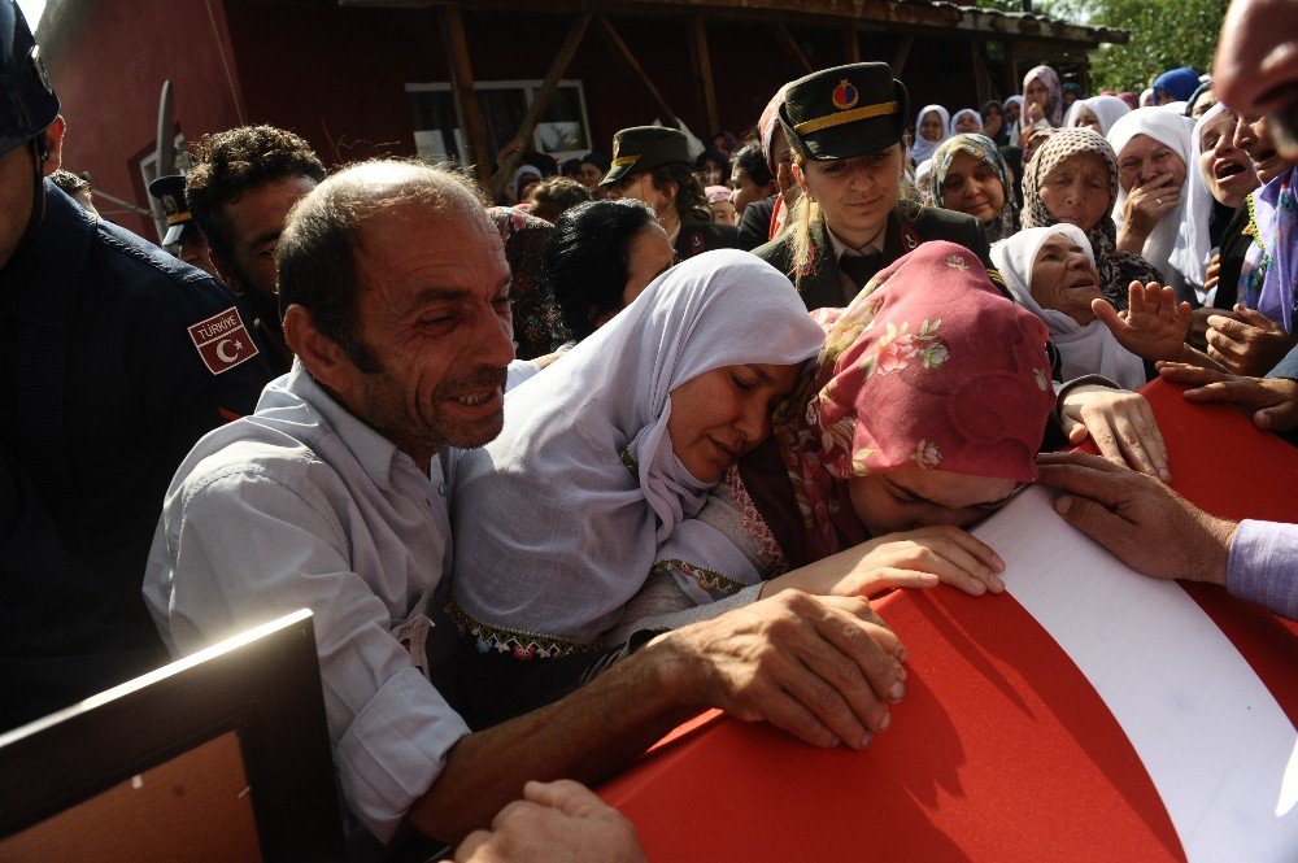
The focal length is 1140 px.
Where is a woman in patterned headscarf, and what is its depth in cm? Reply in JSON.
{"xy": [876, 450], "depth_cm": 104.7}
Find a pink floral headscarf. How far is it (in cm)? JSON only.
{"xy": [915, 387], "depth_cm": 101.9}
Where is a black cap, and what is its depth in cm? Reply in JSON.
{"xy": [845, 112], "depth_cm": 193.2}
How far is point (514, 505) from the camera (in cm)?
113.2
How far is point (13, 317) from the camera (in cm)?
114.1
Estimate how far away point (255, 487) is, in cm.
98.0
